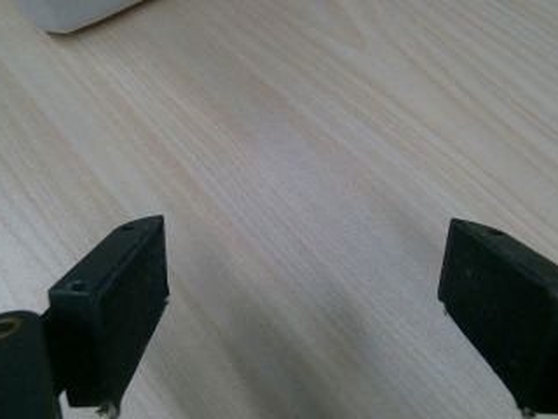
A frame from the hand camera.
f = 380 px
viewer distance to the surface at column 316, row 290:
13.6 centimeters
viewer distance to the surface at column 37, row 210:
13.6 centimeters
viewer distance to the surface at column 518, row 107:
17.8 centimeters
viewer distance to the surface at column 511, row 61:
18.8 centimeters
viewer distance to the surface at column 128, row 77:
16.1 centimeters
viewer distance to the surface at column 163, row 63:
16.6 centimeters
